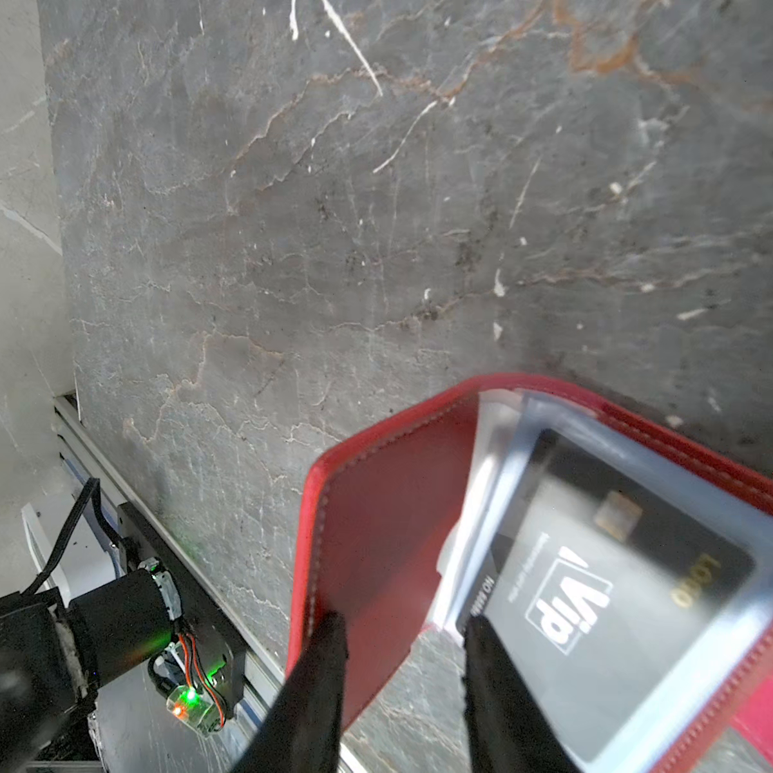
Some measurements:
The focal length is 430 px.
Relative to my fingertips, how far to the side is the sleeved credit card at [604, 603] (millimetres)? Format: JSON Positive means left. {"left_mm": -57}
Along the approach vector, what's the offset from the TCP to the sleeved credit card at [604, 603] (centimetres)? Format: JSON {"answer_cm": 2.1}
